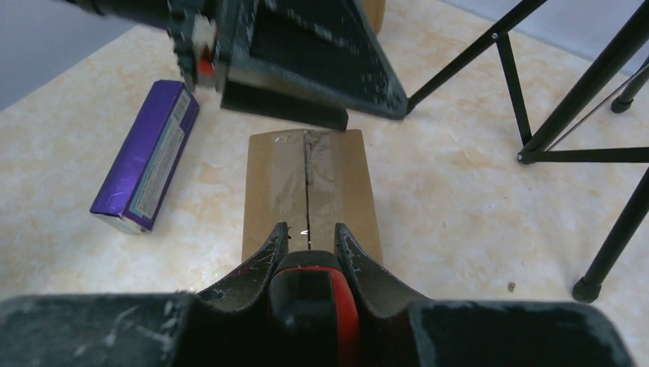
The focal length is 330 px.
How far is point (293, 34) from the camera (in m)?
0.126
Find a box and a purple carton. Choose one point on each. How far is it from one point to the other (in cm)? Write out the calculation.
Box: pixel (307, 176), depth ~ 25.2 cm
Purple carton: pixel (129, 198), depth ~ 33.6 cm
Offset in the image plane ~ 18.8 cm
Depth offset = 33.6 - 25.2 = 8.4 cm
Distance = sqrt(offset in the image plane**2 + depth offset**2) = sqrt(18.8**2 + 8.4**2) = 20.6 cm
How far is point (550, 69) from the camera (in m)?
0.458
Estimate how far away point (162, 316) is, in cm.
3.3
